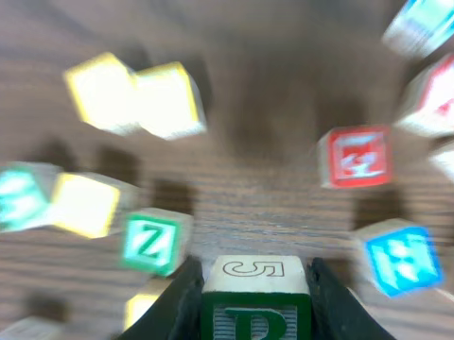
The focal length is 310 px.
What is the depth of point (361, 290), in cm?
19.5
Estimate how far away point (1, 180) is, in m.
0.179
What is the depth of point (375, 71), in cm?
20.0
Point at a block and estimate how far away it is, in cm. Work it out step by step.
Location: (256, 292)
Edges: (202, 297), (309, 297)
Size in the image = 309 - 202 = 107 px
Real size: about 2.8 cm
Depth = focal length * real size / size in the image = 310 * 2.8 / 107 = 8.1 cm
